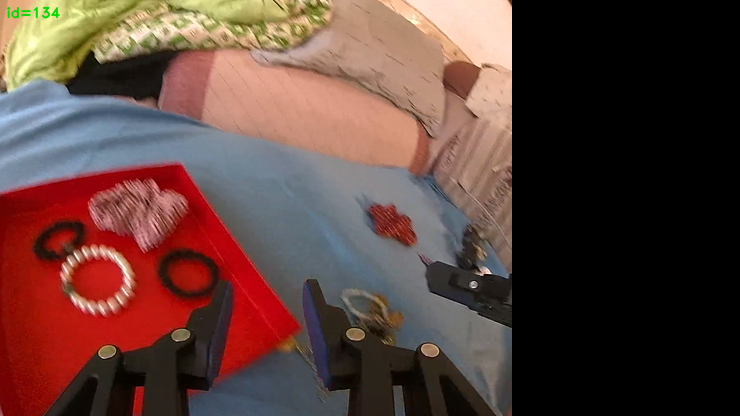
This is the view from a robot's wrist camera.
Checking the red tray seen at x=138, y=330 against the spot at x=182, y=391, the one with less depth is the spot at x=182, y=391.
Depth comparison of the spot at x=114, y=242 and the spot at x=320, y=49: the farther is the spot at x=320, y=49.
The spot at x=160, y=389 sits 0.05 meters from the camera.
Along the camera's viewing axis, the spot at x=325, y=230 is 0.34 meters out.
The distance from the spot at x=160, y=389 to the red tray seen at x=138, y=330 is 0.14 meters.
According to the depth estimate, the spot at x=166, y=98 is 0.51 meters from the camera.
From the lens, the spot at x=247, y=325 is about 0.20 meters away.
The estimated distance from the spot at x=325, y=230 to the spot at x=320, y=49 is 0.42 meters.
